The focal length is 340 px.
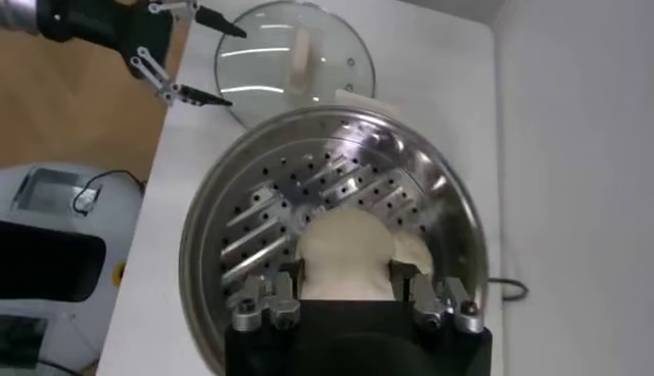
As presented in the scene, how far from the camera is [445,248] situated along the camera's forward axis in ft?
1.213

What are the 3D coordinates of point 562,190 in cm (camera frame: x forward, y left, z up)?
(49.8, -34.7, -0.2)

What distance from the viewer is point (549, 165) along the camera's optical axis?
529 mm

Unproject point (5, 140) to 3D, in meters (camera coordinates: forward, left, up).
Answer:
(1.119, 1.094, 0.164)

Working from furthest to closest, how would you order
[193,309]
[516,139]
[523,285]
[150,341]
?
1. [516,139]
2. [523,285]
3. [150,341]
4. [193,309]

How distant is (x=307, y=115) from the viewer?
351 millimetres

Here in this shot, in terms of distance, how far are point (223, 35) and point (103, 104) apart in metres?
0.883

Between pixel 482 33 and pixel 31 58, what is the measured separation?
1483 millimetres

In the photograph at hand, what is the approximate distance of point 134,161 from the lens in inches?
46.31

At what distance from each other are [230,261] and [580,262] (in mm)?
455

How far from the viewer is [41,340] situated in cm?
84.3

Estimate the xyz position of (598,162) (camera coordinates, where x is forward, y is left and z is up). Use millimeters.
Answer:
(449, -362, 36)

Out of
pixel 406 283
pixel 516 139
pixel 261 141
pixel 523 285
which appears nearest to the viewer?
pixel 406 283

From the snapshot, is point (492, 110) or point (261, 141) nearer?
point (261, 141)

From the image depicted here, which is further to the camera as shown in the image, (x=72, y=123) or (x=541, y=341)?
(x=72, y=123)

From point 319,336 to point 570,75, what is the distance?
0.588 m

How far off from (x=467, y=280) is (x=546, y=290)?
0.247 meters

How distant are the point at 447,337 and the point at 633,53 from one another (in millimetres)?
503

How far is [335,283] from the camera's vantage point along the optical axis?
8.13 inches

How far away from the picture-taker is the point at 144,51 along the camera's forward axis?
14.25 inches

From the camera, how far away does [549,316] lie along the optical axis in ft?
1.580

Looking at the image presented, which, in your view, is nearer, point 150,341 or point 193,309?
point 193,309

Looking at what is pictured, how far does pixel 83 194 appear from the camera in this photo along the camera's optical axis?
97.0cm
